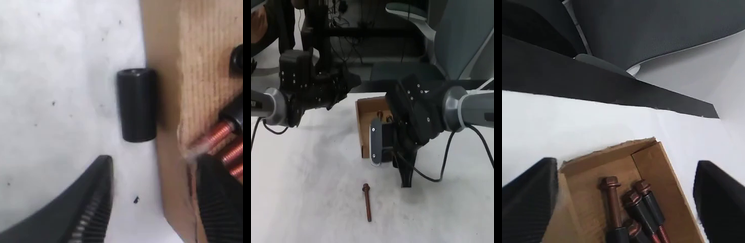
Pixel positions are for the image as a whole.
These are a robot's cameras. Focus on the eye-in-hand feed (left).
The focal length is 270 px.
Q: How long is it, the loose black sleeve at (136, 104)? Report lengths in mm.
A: 37 mm
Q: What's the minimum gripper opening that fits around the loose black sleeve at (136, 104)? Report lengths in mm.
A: 21 mm
